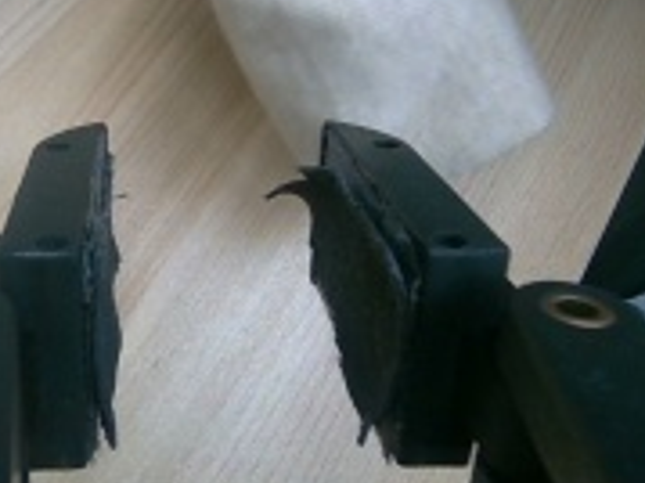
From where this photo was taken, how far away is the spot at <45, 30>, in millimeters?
Close to 155 millimeters.

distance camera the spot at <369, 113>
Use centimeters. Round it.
That's 14 centimeters.

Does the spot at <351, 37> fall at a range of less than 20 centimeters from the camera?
Yes

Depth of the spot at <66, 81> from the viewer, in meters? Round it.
It's about 0.16 meters away.

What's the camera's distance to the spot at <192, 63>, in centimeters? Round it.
Maybe 17 centimeters.

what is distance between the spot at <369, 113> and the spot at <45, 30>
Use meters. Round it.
roughly 0.07 meters

